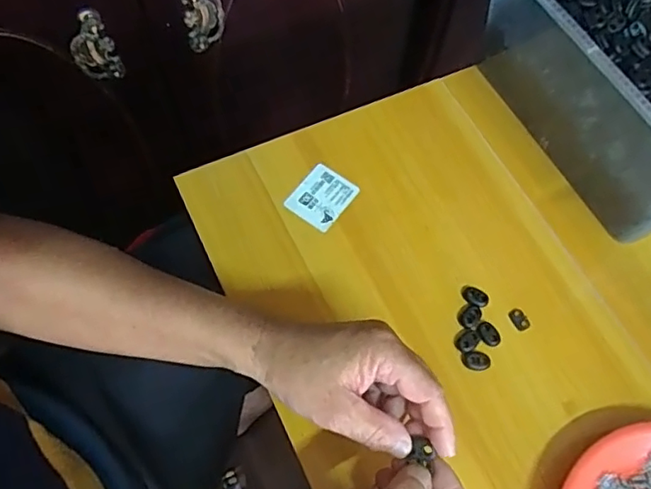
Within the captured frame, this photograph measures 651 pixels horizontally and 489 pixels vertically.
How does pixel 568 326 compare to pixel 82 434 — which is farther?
pixel 568 326

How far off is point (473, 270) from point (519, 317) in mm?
57

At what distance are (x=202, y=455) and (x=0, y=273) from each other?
23.8 cm

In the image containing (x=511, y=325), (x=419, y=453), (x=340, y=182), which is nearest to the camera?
(x=419, y=453)

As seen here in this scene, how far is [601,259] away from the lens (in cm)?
53.4

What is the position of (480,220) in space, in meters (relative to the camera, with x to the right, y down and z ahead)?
(0.146, -0.022, 0.529)

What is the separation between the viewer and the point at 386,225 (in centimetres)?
52.0

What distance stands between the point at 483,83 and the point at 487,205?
0.145m

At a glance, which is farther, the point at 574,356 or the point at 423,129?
the point at 423,129

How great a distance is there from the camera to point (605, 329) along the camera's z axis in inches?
19.42

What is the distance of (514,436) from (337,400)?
185 millimetres

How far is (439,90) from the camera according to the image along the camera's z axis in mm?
579

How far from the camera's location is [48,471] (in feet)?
1.172

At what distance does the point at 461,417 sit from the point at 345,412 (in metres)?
0.150

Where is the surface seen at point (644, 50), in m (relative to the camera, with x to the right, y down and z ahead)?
(0.308, -0.187, 0.541)

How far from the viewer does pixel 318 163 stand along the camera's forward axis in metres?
0.545

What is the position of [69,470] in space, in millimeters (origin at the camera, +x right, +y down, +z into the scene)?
(-170, 150, 372)

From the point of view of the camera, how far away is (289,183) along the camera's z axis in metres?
0.538

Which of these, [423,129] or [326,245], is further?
[423,129]

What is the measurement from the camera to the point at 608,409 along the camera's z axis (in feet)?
1.494

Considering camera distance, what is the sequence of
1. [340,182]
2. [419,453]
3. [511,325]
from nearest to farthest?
[419,453]
[511,325]
[340,182]

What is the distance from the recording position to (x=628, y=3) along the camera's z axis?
0.541m

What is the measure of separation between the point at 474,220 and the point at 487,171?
5.9 centimetres
